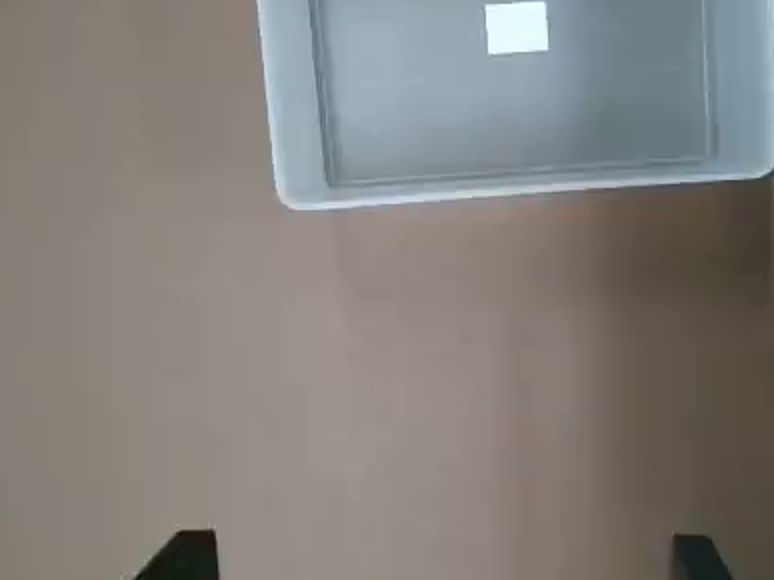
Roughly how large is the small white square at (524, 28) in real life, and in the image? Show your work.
Real span ≈ 4.5 cm
Edges: (487, 28), (547, 28)
Apparent span = 547 − 487 = 60 px
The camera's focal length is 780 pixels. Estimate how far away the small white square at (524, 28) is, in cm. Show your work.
Distance = focal length × real span / apparent span = 780 × 4.5 / 60 = 58.5 cm
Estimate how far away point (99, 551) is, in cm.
63.6
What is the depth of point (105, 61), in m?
0.583
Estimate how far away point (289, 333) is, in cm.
61.1
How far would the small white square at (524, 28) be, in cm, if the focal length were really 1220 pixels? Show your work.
Distance = focal length × real span / apparent span = 1220 × 4.5 / 60 = 91.5 cm
